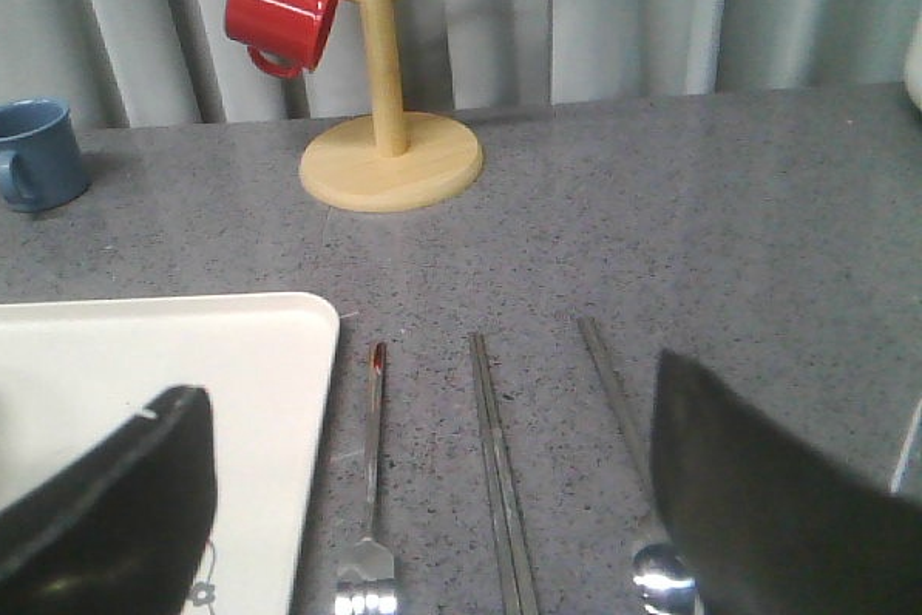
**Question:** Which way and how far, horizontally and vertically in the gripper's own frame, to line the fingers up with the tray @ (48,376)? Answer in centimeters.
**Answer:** left by 21.6 cm, then down by 15.9 cm

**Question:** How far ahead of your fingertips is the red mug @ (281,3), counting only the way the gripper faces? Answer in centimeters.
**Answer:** 43.5 cm

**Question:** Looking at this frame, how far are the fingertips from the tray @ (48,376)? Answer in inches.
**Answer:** 15.1 in

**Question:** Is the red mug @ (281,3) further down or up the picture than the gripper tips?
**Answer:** up

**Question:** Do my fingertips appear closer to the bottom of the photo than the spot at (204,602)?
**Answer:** no

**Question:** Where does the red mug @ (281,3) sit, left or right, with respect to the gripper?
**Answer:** left

